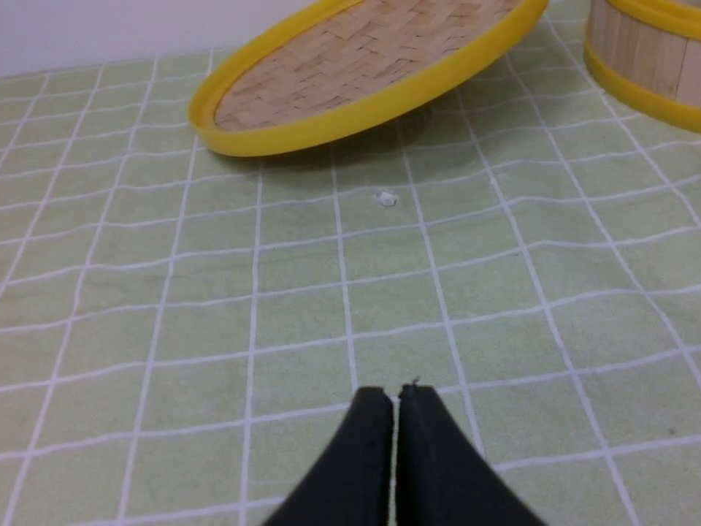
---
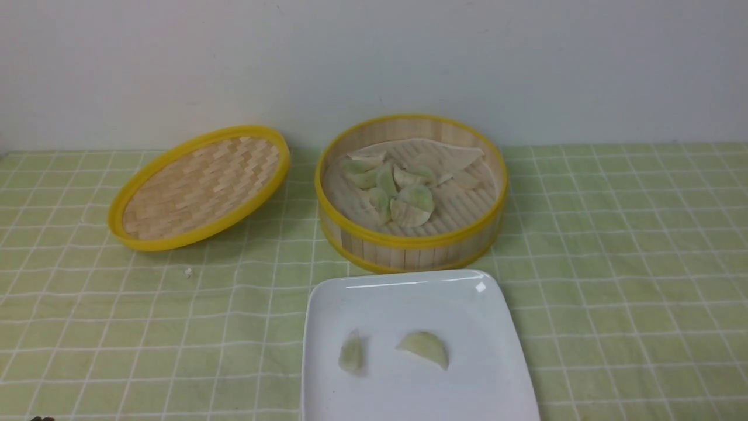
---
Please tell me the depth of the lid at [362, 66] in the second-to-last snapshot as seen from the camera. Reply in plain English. Close to 492 mm.
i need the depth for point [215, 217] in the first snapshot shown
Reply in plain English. I'd say 402 mm.
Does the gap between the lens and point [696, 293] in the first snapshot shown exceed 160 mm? Yes.
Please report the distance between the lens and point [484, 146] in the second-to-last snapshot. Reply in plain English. I'd estimate 422 mm.
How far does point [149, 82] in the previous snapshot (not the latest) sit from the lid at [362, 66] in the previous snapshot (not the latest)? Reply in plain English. Best guess: 185 mm.
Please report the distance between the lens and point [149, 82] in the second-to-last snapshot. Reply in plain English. Its depth is about 554 mm.
